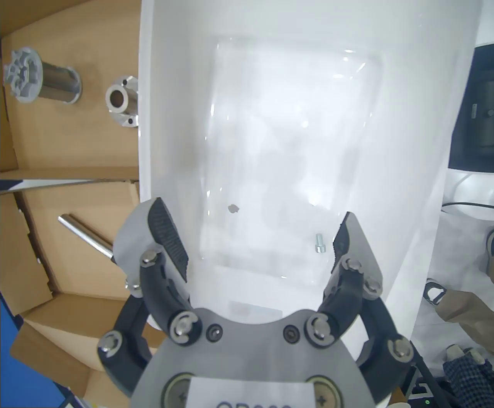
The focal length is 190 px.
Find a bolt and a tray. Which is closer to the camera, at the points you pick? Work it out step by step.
Bolt: pixel (319, 243), depth ≈ 22.6 cm
Tray: pixel (174, 76), depth ≈ 14.6 cm
Comparison: 14.6 < 22.6
Closer: tray
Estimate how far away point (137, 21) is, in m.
0.19
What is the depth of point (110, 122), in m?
0.23
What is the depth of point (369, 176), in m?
0.20
